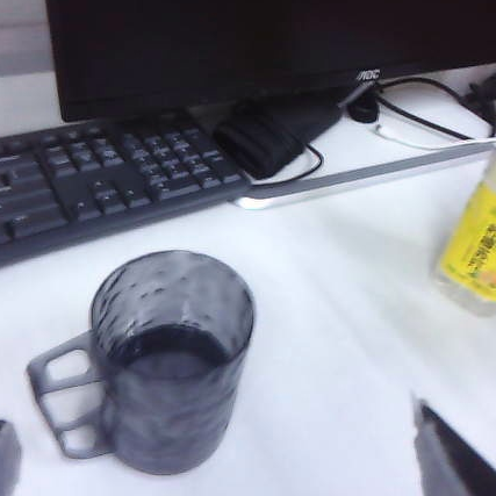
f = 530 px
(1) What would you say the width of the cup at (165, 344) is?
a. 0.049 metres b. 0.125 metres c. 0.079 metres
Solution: c
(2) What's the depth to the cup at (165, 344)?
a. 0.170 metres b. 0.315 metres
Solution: b
